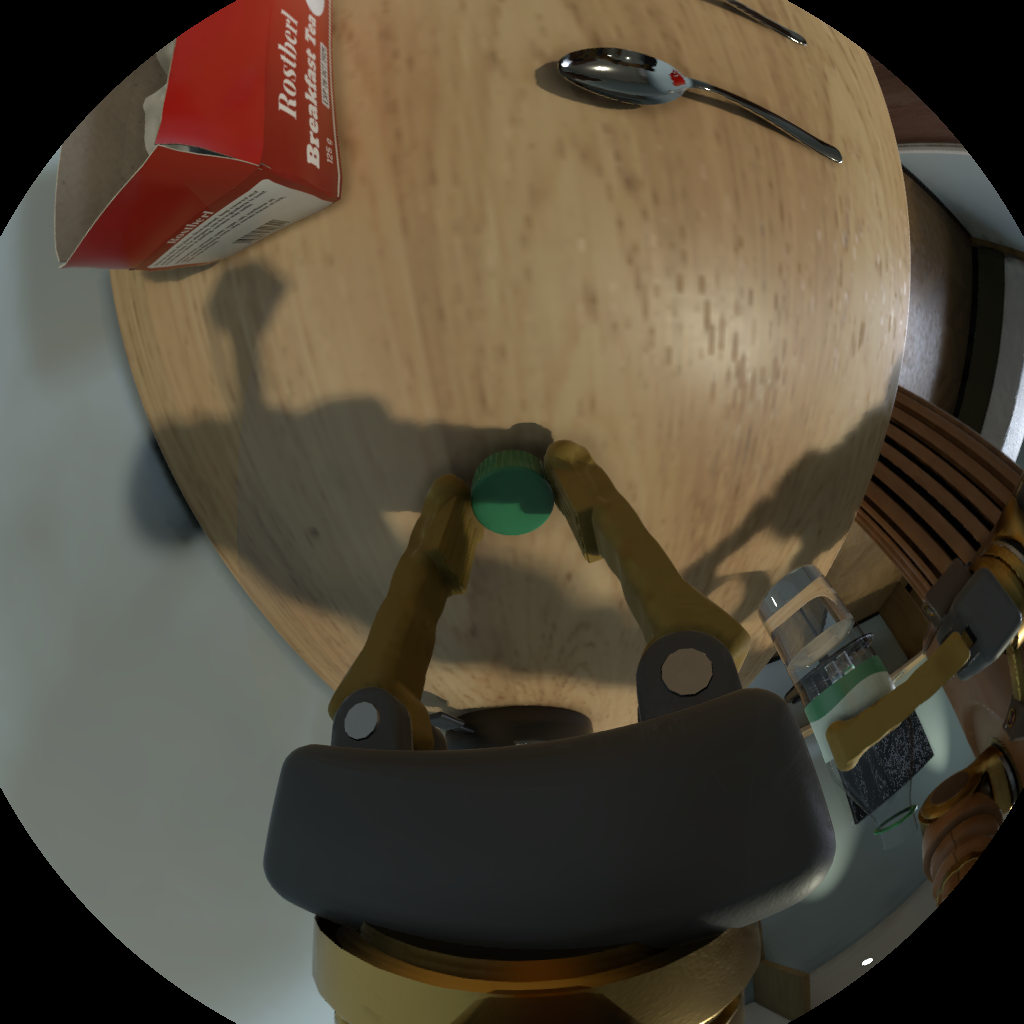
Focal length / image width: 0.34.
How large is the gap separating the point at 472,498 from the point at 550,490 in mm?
28

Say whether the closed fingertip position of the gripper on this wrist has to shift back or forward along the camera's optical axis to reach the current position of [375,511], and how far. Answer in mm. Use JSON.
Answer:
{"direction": "forward", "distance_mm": 22}

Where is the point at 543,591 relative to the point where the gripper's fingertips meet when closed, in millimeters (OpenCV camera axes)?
(17, 53, 56)

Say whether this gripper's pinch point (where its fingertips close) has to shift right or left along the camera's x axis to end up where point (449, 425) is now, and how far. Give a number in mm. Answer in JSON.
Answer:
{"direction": "left", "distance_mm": 25}

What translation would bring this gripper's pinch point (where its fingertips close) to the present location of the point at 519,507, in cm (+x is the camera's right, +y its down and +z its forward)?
(0.3, 0.7, -0.7)

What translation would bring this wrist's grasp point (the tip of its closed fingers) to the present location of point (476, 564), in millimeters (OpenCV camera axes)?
(-18, 35, 42)

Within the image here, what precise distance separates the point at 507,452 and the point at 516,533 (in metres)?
0.03

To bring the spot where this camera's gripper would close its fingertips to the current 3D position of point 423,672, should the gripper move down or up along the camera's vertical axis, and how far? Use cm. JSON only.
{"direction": "down", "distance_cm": 5.2}

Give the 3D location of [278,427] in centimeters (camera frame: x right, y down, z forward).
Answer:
(-10.4, -3.8, 12.9)

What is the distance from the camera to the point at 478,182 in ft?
0.26

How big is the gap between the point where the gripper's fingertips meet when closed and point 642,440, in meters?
0.06

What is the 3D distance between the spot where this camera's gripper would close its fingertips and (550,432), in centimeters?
2.8

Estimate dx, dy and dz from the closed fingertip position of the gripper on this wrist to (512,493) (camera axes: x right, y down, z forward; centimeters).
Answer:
(0.0, 0.2, -1.1)

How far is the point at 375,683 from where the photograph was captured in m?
0.07

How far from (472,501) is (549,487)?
2.8cm

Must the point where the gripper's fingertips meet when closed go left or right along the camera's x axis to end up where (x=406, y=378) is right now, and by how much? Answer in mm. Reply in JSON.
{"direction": "left", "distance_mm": 40}

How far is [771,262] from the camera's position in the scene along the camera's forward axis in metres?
0.09

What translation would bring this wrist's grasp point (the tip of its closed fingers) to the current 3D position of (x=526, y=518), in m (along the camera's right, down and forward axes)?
(0.005, 0.011, -0.004)

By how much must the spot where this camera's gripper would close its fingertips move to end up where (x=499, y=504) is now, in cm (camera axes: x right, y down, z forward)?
(-0.5, 0.5, -0.8)

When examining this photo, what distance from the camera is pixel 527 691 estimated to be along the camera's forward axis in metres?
0.27
